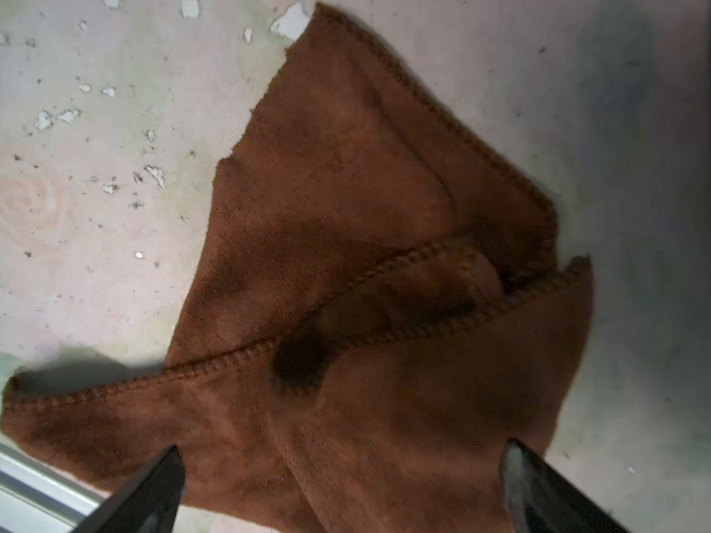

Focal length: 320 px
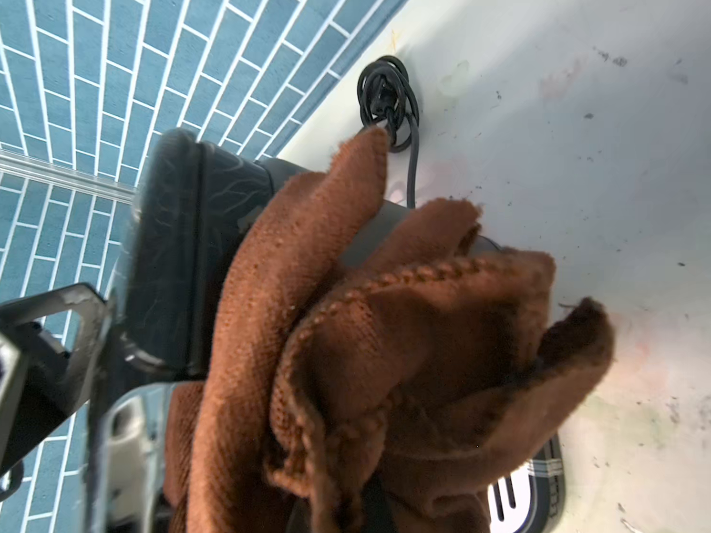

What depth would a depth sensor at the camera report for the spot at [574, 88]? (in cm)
24.2
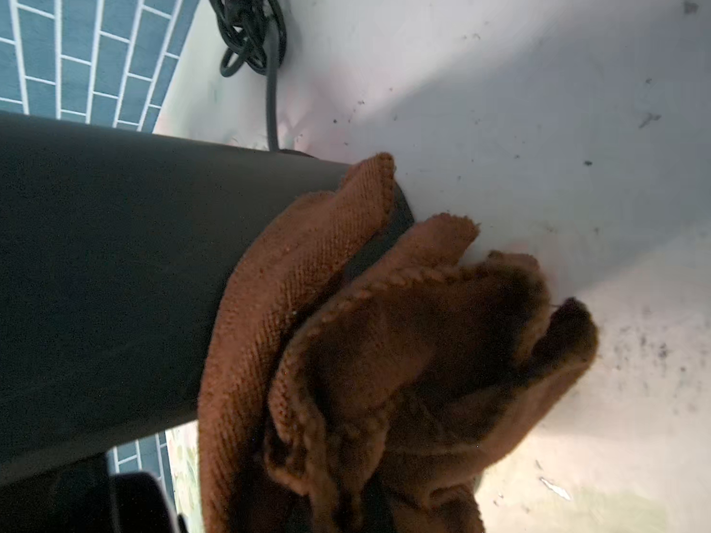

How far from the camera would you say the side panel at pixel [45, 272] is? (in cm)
7.6
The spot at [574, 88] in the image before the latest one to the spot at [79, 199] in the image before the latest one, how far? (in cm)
92.4
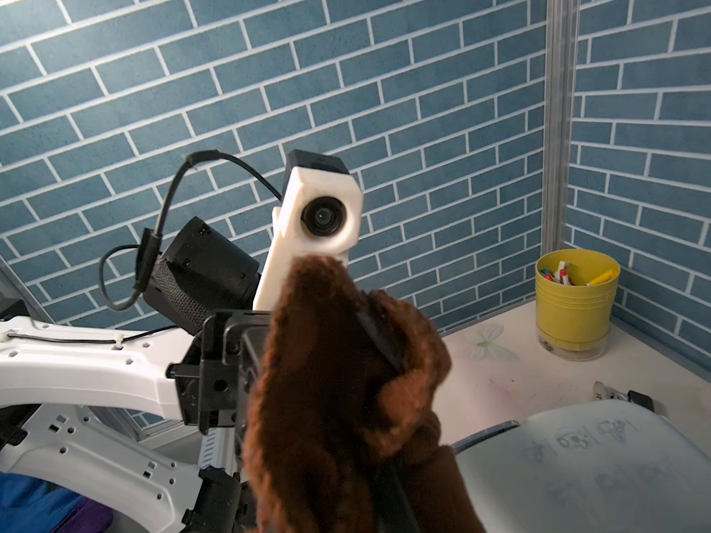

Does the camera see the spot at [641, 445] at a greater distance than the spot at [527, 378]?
no
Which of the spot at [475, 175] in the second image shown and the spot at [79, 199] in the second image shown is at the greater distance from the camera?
spot at [79, 199] in the second image shown
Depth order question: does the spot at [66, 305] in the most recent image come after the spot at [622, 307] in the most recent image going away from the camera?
no
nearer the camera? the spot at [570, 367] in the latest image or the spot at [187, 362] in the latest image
spot at [187, 362] in the latest image
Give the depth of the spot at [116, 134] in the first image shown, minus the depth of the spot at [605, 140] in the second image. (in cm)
-9.4
